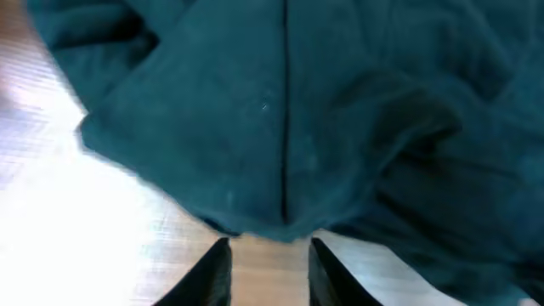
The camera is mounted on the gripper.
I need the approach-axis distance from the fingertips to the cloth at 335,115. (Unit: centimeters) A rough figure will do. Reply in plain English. Moving straight along its axis, the tool tip reaches the level of the cloth at 335,115 after 4 centimetres.
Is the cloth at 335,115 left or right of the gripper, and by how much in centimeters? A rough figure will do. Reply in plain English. The arm's lateral step to align the jaws with the cloth at 335,115 is 3 centimetres to the right.
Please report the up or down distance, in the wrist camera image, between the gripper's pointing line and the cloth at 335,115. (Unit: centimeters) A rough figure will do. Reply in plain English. In end-effector coordinates, the vertical delta from the gripper's pointing axis to the cloth at 335,115 is 3 centimetres up.
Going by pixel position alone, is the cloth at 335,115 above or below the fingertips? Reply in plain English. The cloth at 335,115 appears above the fingertips in the frame.
